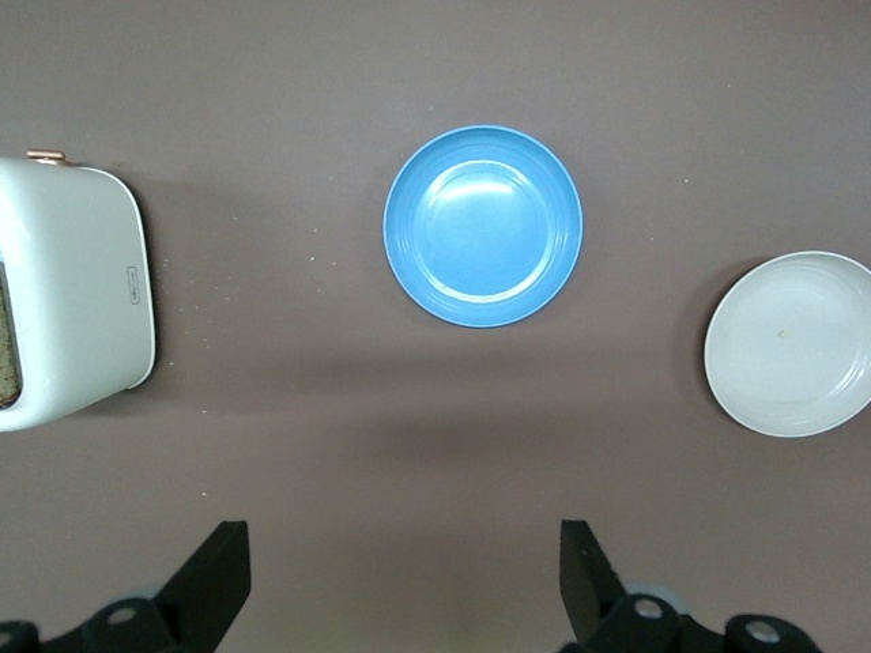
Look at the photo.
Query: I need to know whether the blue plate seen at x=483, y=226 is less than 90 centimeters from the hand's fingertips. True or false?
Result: true
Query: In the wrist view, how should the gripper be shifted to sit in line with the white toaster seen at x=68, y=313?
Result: left by 29.9 centimeters and up by 5.4 centimeters
